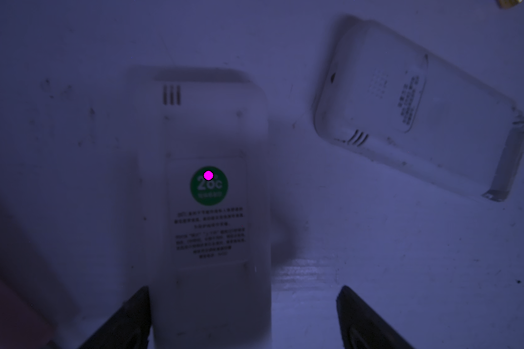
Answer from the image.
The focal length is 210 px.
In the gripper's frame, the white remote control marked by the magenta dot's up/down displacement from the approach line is 5.2 cm up.
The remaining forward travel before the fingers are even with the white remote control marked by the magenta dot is 1.1 cm.
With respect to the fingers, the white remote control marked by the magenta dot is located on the left.
